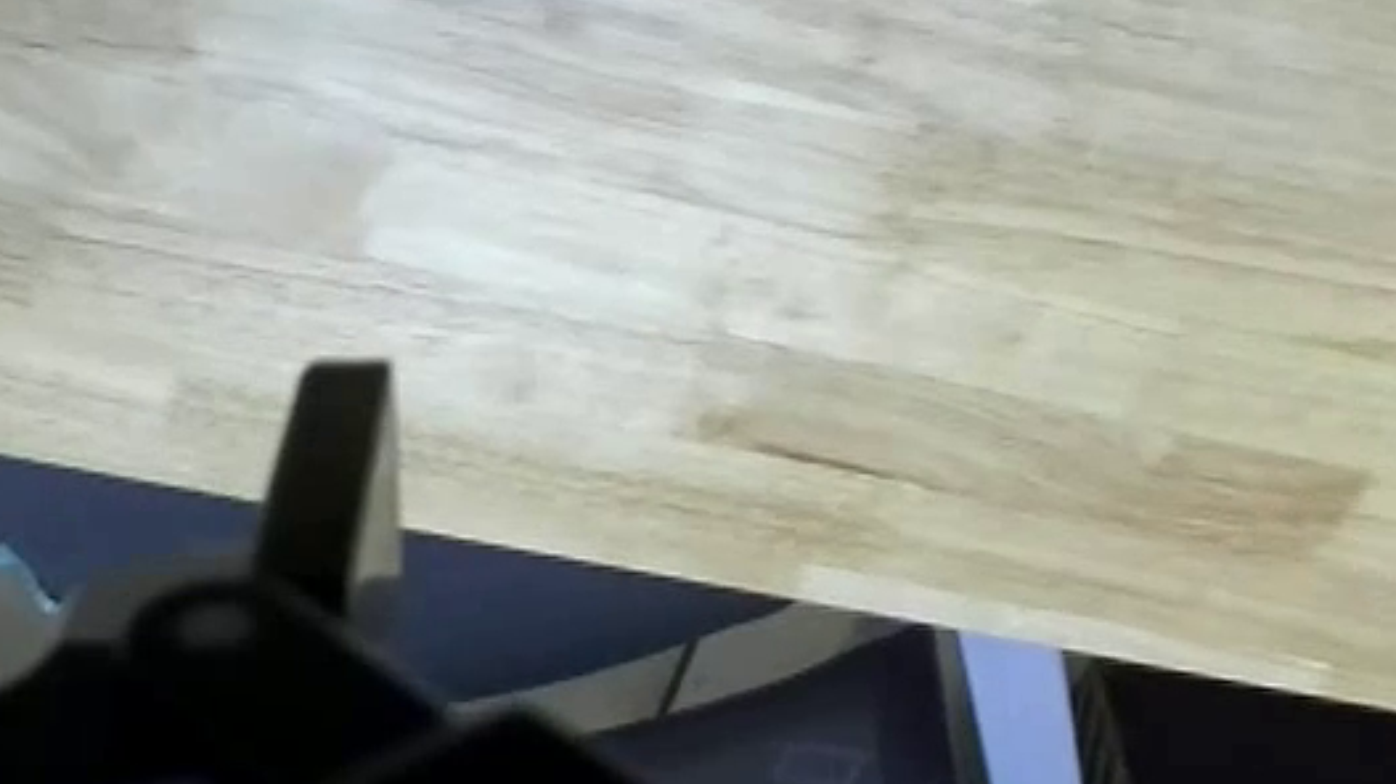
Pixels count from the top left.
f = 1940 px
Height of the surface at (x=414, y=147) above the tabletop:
0.0 centimetres
